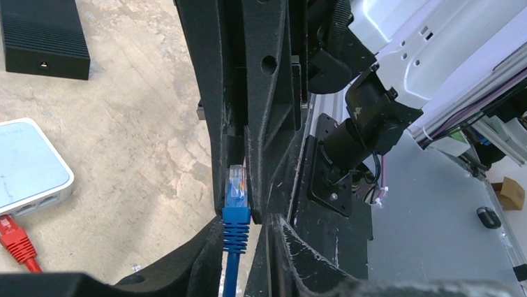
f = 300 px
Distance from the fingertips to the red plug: 0.167 m.
